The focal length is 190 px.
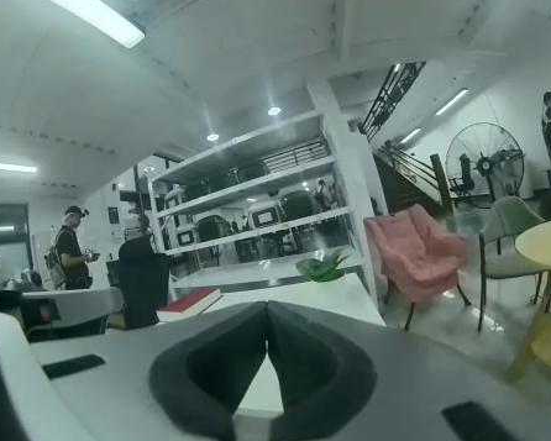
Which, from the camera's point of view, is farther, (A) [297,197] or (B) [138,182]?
(B) [138,182]

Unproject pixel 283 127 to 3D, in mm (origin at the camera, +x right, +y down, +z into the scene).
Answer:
(74, -792, 1478)

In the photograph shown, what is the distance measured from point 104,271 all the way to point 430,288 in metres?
5.393

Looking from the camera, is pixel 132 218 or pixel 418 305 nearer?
pixel 418 305

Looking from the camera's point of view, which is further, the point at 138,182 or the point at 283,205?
the point at 138,182

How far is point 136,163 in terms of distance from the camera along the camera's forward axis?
2676 millimetres

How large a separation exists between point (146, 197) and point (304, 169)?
5.834 metres

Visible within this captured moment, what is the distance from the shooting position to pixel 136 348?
2.51 inches

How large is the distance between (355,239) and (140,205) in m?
5.890

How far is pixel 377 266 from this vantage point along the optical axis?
167.9 centimetres

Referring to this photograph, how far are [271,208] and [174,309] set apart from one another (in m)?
1.158

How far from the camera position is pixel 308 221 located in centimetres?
144.4

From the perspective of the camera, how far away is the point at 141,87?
148.6cm

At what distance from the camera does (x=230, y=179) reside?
169.0 cm

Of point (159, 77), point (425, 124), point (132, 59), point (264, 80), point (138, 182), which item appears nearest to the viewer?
point (132, 59)

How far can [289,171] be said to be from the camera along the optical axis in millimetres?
1447

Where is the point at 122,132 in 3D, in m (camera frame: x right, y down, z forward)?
(-2.242, -1.279, 2.070)

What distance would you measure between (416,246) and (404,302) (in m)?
0.569

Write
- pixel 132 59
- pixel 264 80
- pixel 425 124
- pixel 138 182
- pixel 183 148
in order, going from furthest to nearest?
1. pixel 183 148
2. pixel 138 182
3. pixel 425 124
4. pixel 264 80
5. pixel 132 59

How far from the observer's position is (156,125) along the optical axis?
221.9cm

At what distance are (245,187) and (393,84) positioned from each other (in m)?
5.185

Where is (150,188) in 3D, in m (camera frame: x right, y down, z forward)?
(-1.375, -0.344, 1.771)

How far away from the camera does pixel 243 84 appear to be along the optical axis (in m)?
2.016
